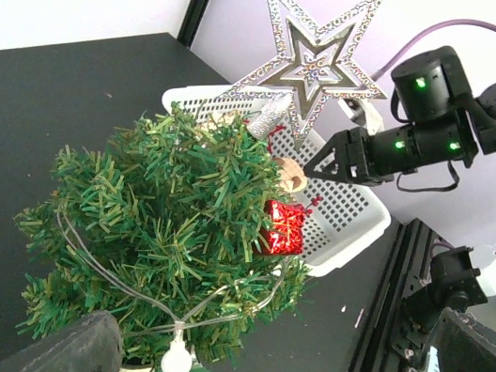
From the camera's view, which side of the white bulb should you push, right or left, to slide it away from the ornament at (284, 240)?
right
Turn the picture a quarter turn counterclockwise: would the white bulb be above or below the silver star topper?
below
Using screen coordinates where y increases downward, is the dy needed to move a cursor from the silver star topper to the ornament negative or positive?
positive
